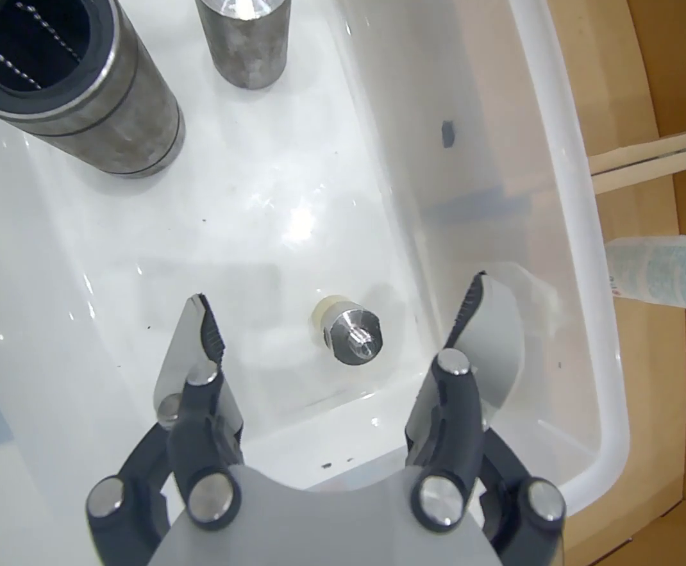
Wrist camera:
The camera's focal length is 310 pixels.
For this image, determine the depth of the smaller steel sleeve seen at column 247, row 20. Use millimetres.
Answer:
roughly 107 mm
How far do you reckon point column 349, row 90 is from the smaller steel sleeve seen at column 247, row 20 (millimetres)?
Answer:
roughly 70 mm
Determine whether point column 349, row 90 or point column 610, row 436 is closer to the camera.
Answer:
point column 610, row 436
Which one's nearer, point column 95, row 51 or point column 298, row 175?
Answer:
point column 95, row 51
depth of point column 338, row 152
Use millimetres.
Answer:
roughly 168 mm
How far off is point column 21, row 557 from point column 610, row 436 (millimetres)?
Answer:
roughly 300 mm
